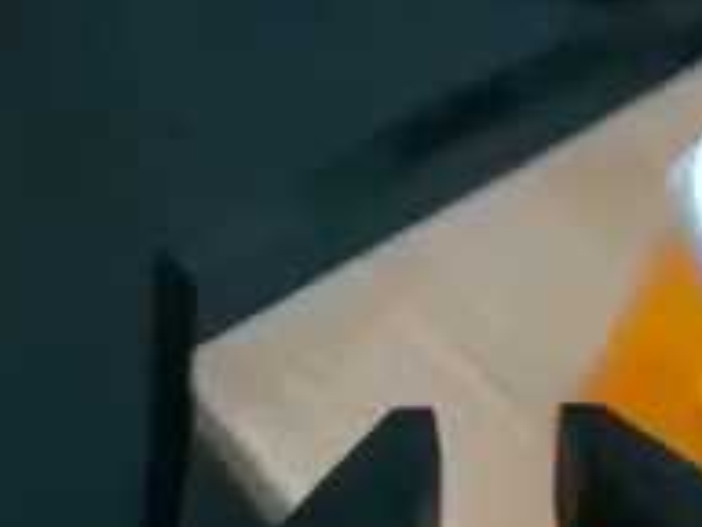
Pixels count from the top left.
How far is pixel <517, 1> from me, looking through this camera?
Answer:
20.8 inches.
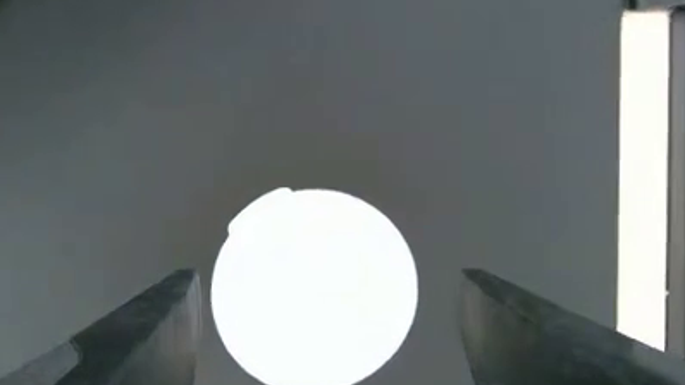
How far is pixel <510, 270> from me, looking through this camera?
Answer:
8.1 inches.
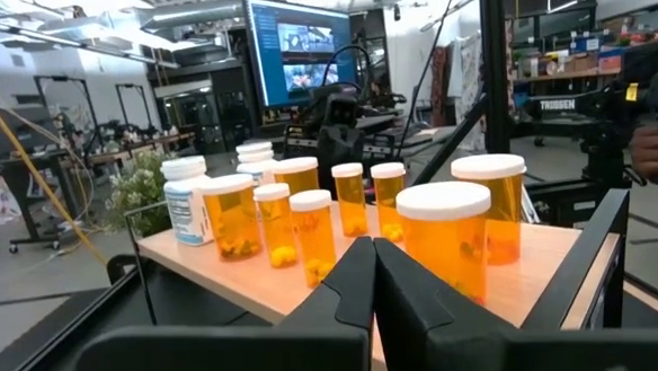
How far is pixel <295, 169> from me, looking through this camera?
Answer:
13.6 inches.
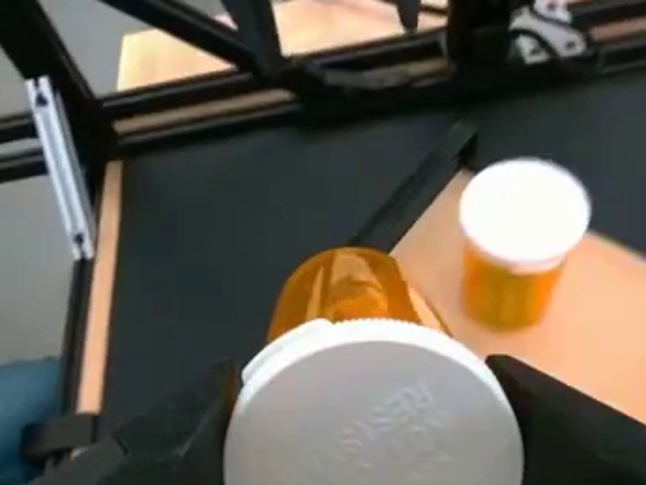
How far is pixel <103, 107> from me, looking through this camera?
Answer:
22.7 inches.
